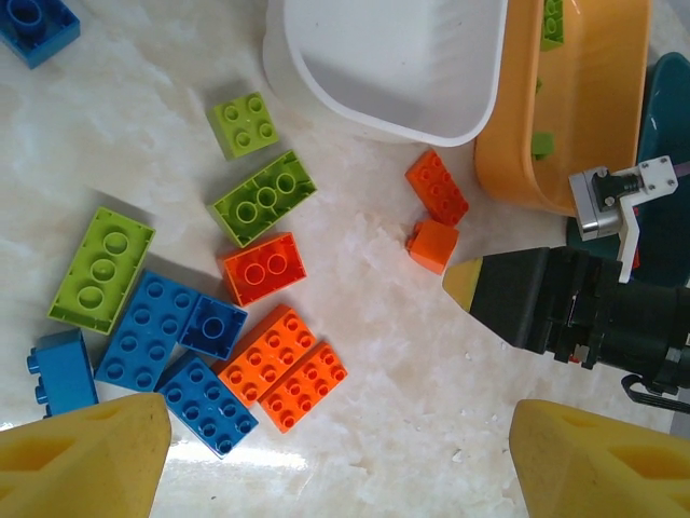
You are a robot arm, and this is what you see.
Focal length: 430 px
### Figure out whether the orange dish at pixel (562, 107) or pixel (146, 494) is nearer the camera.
pixel (146, 494)

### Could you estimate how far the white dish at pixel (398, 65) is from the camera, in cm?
32.9 cm

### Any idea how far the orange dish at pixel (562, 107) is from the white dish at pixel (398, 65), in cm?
21.4 cm

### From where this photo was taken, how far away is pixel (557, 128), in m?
0.435 m

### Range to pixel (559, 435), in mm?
76 mm

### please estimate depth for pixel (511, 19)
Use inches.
13.3 in

